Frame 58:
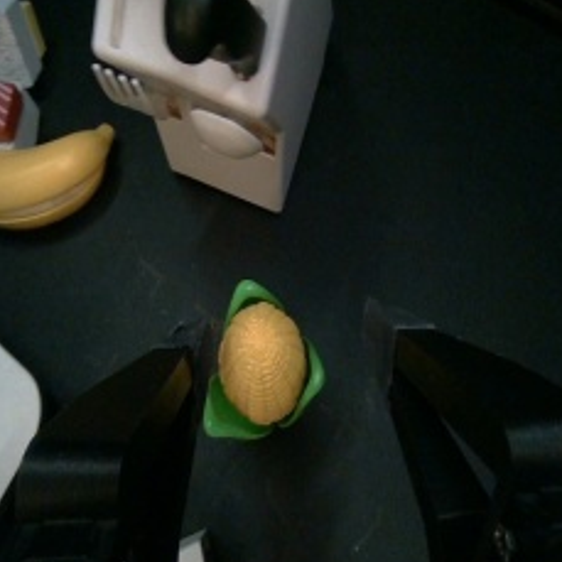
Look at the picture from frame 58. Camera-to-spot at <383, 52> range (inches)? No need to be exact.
11 in.
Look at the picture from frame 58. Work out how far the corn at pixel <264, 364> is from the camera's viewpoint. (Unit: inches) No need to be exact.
6 in.
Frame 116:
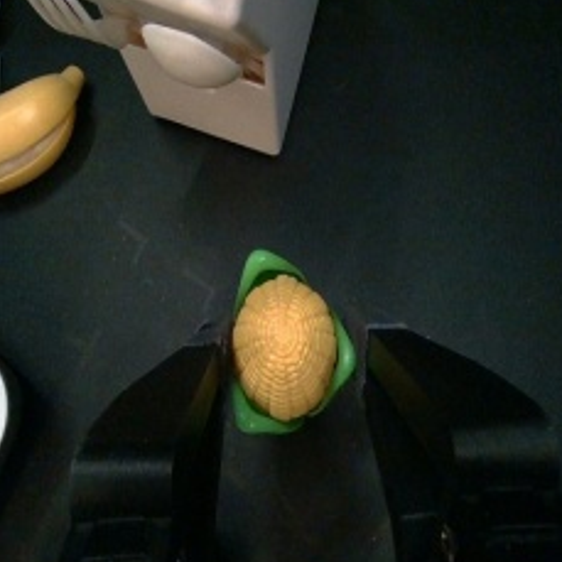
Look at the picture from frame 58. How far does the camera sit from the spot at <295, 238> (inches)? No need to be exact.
9 in.
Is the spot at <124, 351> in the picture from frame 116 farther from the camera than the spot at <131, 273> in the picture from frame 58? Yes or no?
No.
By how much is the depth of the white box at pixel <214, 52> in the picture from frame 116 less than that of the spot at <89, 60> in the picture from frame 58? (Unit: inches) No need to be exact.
6 in.
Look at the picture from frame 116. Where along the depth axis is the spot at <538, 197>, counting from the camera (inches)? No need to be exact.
8 in.
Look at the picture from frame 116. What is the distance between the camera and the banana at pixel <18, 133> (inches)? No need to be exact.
7 in.
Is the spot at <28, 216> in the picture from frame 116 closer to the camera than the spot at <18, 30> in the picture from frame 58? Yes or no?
Yes.
